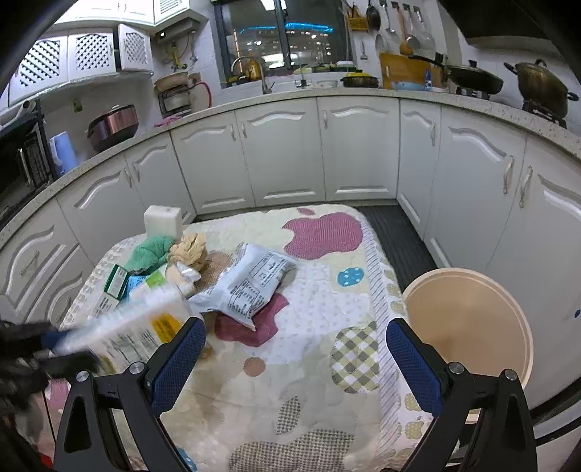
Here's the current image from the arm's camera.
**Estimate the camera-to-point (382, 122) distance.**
around 1015 mm

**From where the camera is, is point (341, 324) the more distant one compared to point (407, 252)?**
no

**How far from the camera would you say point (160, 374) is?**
around 65 mm

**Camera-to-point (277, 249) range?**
around 328 mm

